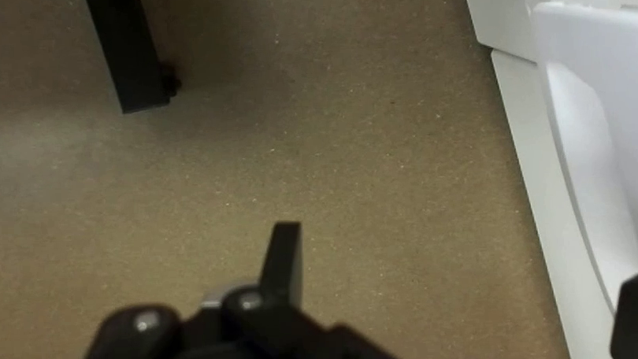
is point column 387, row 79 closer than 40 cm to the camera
No.
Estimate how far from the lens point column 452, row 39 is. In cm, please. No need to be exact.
88 cm.
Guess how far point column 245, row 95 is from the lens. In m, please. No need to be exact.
0.90 m.
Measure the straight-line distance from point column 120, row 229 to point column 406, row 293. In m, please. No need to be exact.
0.50 m.
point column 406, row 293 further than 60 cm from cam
Yes.
